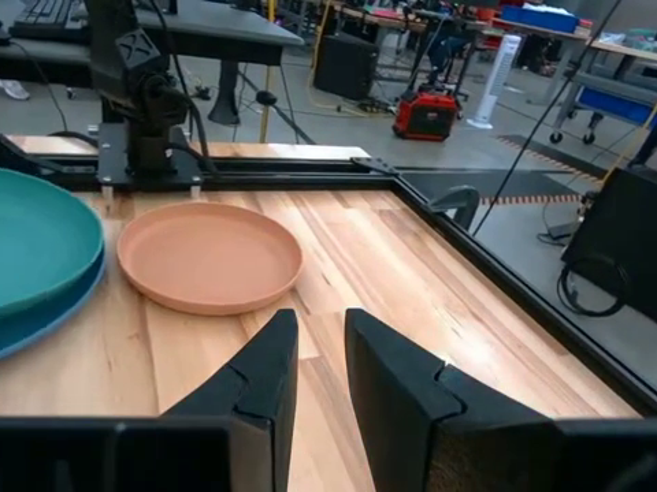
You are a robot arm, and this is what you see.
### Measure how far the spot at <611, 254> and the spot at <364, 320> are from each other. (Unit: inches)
around 97.5 in

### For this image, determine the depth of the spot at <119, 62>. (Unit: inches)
around 17.7 in

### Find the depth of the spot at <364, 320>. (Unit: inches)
around 3.9 in

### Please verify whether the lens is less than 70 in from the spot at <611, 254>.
no

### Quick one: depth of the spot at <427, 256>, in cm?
around 55.9 cm

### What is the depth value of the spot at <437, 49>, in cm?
around 430.4 cm

